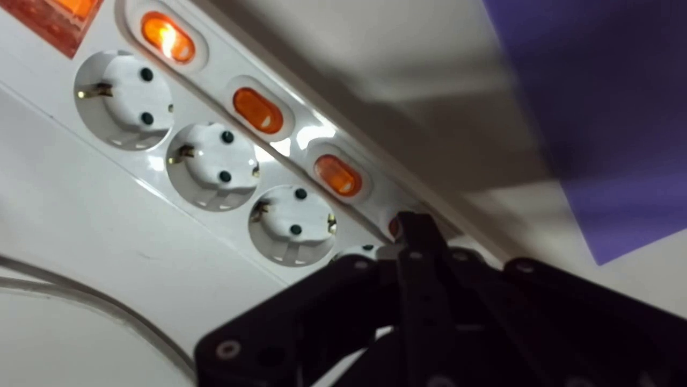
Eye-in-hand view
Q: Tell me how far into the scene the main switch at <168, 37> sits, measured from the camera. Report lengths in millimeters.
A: 150mm.
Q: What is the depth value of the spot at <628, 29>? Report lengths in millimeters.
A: 175mm.
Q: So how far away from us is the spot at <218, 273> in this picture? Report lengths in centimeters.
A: 23.2cm.
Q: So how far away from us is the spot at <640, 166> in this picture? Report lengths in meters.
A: 0.197m.
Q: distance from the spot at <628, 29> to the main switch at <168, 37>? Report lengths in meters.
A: 0.195m.
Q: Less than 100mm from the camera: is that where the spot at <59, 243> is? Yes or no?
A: No.
